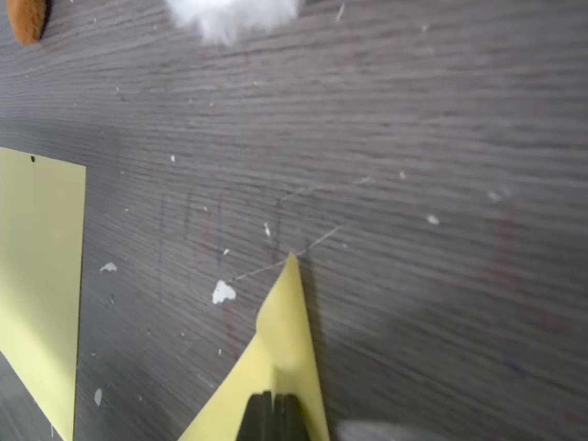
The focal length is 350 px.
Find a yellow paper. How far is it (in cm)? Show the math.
Pixel: (43, 186)
Opposite edges: (33, 397), (42, 156)
Span in the image = sqrt((42 - 33)^2 + (397 - 156)^2) = 241 px
True span: about 14.4 cm
Distance from the camera = focal length * true span / span in the image = 350 * 14.4 / 241 = 20.9 cm
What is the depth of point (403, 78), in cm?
7.5
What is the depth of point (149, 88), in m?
0.134
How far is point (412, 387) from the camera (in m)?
0.077
